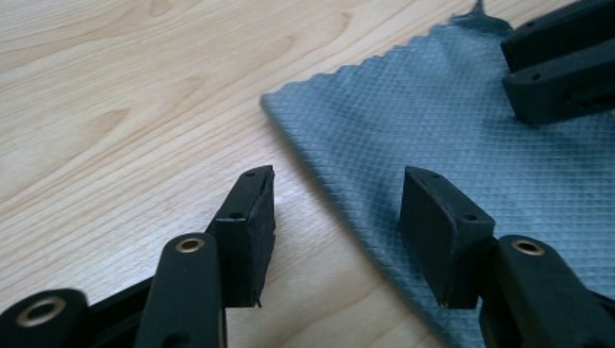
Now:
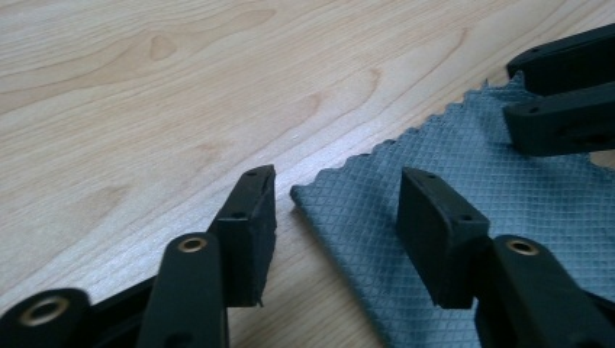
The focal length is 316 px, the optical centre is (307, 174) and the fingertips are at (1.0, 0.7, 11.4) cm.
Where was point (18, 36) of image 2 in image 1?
[43, 5]
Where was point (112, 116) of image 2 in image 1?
[117, 59]
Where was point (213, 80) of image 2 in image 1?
[202, 29]
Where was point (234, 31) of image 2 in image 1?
out of view
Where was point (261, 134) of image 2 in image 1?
[242, 67]
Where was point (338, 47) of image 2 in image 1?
out of view
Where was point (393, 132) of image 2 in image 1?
[360, 60]
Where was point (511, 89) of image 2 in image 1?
[476, 15]
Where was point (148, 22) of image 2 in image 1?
out of view
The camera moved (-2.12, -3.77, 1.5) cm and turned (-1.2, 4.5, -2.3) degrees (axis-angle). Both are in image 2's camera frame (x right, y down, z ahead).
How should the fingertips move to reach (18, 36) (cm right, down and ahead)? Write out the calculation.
Same point in image 1: (43, 5)
Lens distortion: small
Without the rotation = (43, 5) rotated by (1.2, -4.5, 2.3) degrees = (2, -28)
Parallax in y = -28 - 36 = -64 px
Pixels from centre = -28 - 174 = -202 px
Depth = (focal length * move down - pixels from centre * move ahead) / parallax = (316 * (-3.77) - (-202) * 1.5) / (-64) = (-1191.32 - (-303)) / (-64) = -888.32 / (-64) = 13.9 cm
Right of the camera = (x - centre x) * depth / focal length = (18 - 307) * 13.9 / 316 = -12.7 cm
Down from the camera = (y - centre y) * depth / focal length = (36 - 174) * 13.9 / 316 = -6.1 cm
Offset = (right, down, depth) - fingertips = (-12.7, -6.1, 13.9) - (1.0, 0.7, 11.4) = (-13.7, -6.8, 2.5) cm
If I closed now, would that point be between the fingertips? no
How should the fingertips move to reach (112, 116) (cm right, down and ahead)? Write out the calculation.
Same point in image 1: (117, 59)
Lens distortion: small
Without the rotation = (117, 59) rotated by (1.2, -4.5, 2.3) degrees = (85, 37)
Parallax in y = 37 - 116 = -79 px
Pixels from centre = 37 - 174 = -137 px
Depth = (focal length * move down - pixels from centre * move ahead) / parallax = (316 * (-3.77) - (-137) * 1.5) / (-79) = (-1191.32 - (-205.5)) / (-79) = -985.82 / (-79) = 12.5 cm
Right of the camera = (x - centre x) * depth / focal length = (112 - 307) * 12.5 / 316 = -7.7 cm
Down from the camera = (y - centre y) * depth / focal length = (116 - 174) * 12.5 / 316 = -2.3 cm
Offset = (right, down, depth) - fingertips = (-7.7, -2.3, 12.5) - (1.0, 0.7, 11.4) = (-8.7, -3.0, 1.1) cm
If I closed now, would that point be between the fingertips? no
